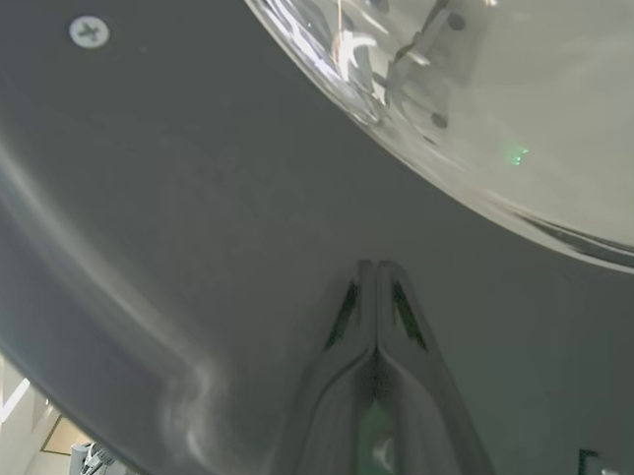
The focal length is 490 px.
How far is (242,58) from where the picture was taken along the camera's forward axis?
0.117 m

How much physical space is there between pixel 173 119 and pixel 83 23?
0.097ft

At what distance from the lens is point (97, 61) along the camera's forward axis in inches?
4.28

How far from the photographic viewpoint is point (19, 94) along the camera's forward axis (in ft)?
0.347

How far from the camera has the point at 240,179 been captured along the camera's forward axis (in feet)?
0.368

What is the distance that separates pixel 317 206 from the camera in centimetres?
11.6

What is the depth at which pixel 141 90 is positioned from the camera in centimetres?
11.0

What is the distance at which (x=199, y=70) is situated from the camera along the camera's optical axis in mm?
113

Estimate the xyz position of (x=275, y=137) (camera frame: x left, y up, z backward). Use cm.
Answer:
(1.0, 2.4, -11.5)

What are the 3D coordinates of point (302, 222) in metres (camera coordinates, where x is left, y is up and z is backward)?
(0.003, 0.003, -0.115)

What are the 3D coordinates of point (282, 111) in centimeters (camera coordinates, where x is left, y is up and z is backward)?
(0.9, 3.1, -11.7)

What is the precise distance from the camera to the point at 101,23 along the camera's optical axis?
0.360ft

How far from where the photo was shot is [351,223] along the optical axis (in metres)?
0.117
